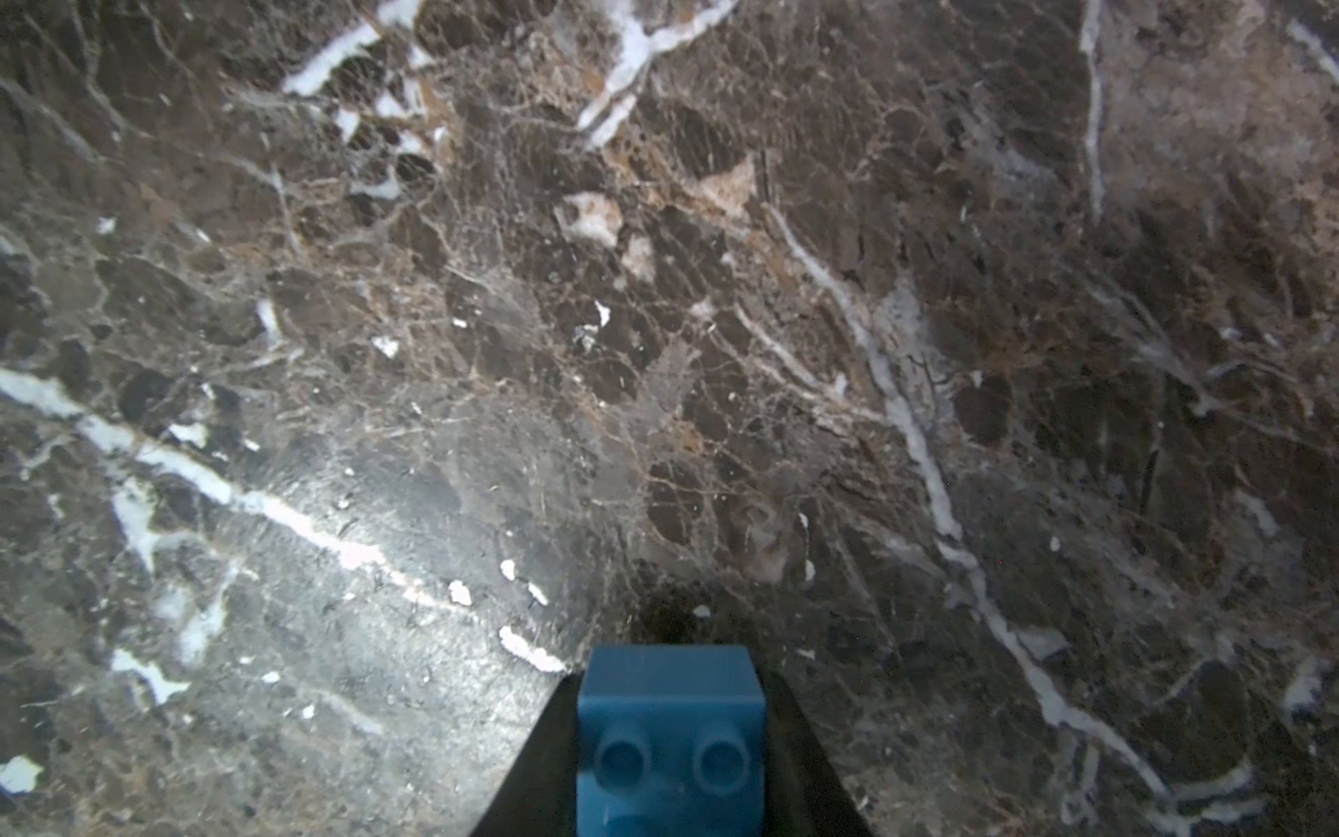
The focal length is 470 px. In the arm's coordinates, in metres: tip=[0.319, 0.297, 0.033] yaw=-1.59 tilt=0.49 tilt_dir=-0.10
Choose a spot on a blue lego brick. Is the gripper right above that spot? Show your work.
Blue lego brick: pixel (671, 704)
Where the gripper would land: (666, 698)
Error right in the image ≈ 0.000 m
Error up in the image ≈ 0.008 m
Image right, in the arm's axes = (cos(yaw), sin(yaw)) = (cos(-1.59), sin(-1.59)) = (-0.019, -1.000)
Image up, in the arm's axes = (-sin(yaw), cos(yaw)) = (1.000, -0.019)
Move = error right × image right + error up × image up = 0.000 × (-0.019, -1.000) + 0.008 × (1.000, -0.019) = (0.008, 0.000) m
Goal = tip + move = (0.319, 0.297) + (0.008, 0.000) = (0.327, 0.297) m
Length of the move = √(0.008² + 0.000²) = 0.008 m
Lined up (within 0.02 m)? 0.008 < 0.02, so yes
